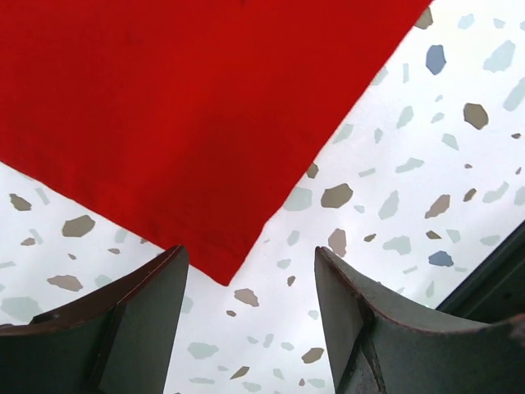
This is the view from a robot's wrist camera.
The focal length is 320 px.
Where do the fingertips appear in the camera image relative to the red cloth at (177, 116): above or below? Below
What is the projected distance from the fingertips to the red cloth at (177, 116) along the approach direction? 72 millimeters
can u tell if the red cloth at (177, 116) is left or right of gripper Left
